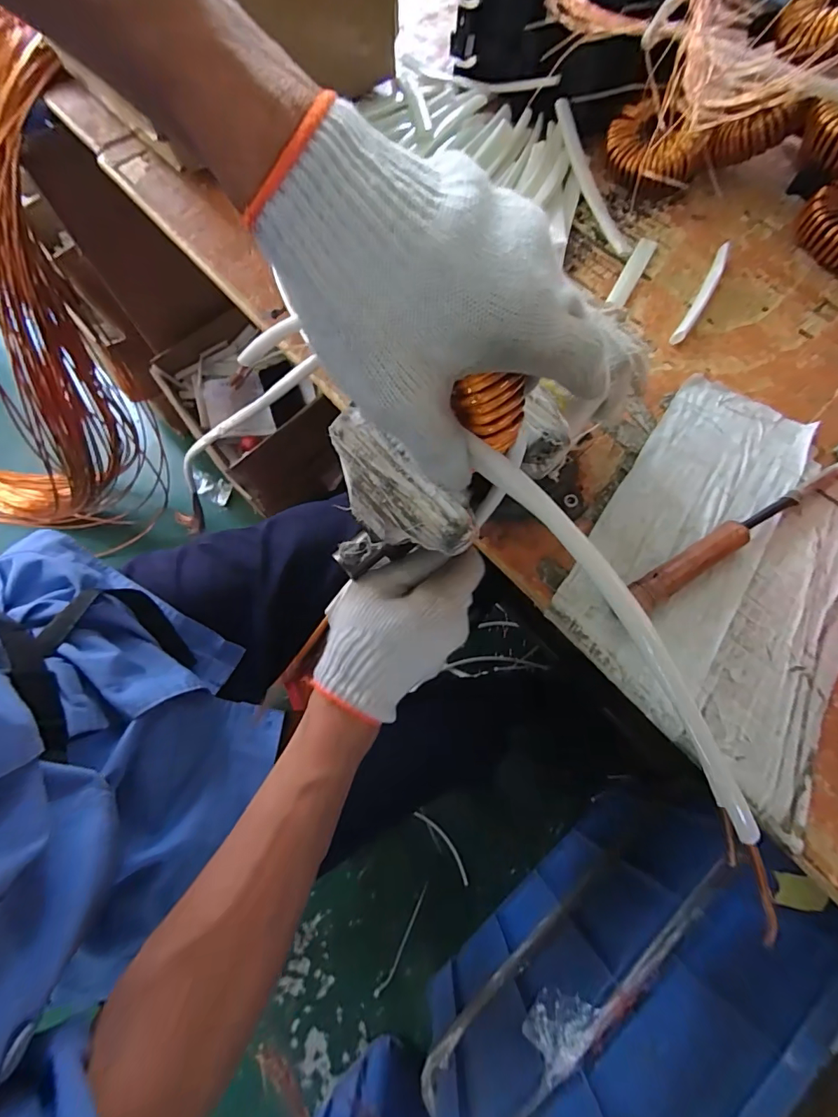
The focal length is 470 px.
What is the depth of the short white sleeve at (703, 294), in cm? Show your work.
Edge pixels: (730, 244), (674, 346)
Physical span ≈ 11.5 cm
Span in the image = √((730 − 674)² + (346 − 244)²) = 116 px
Distance = focal length × physical span / span in the image = 470 × 11.5 / 116 = 46.6 cm
